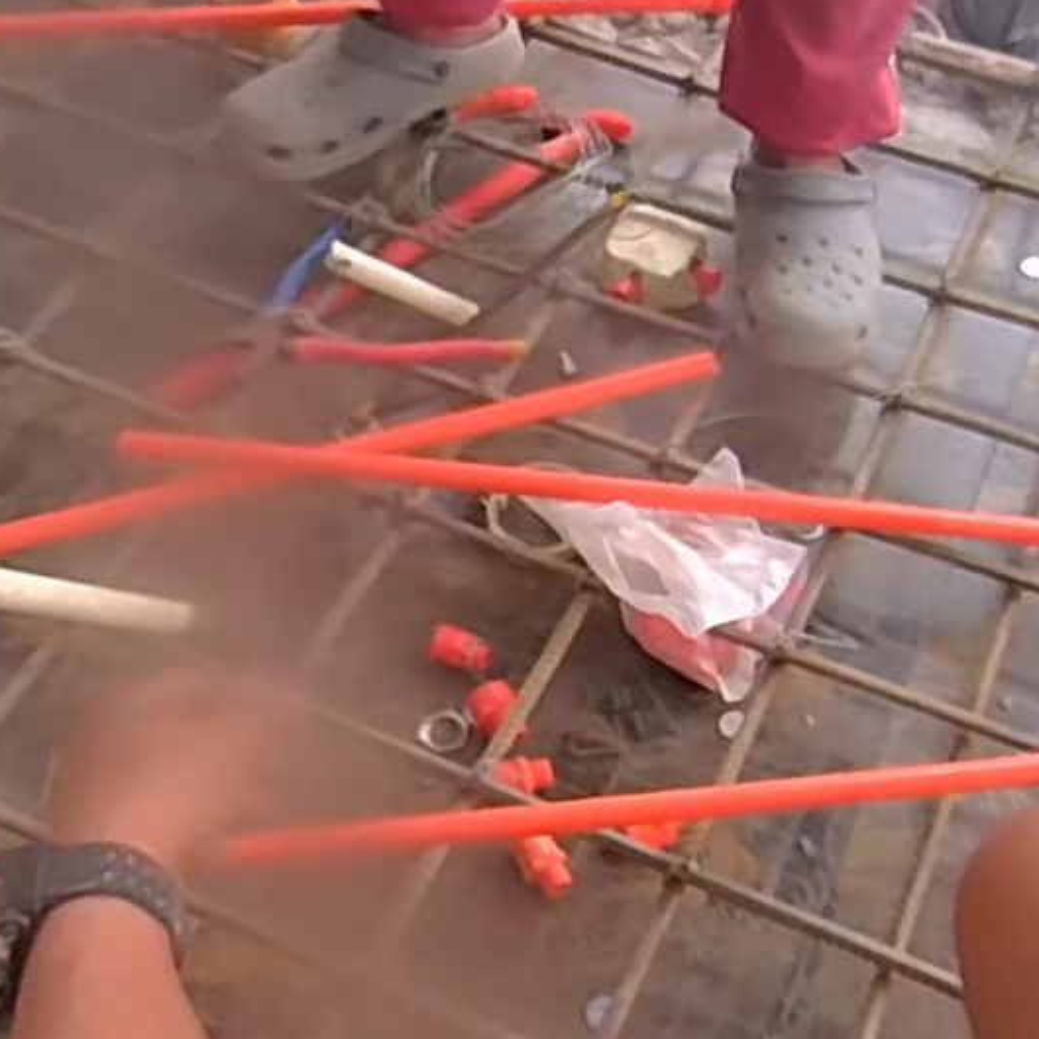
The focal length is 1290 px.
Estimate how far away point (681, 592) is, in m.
0.901
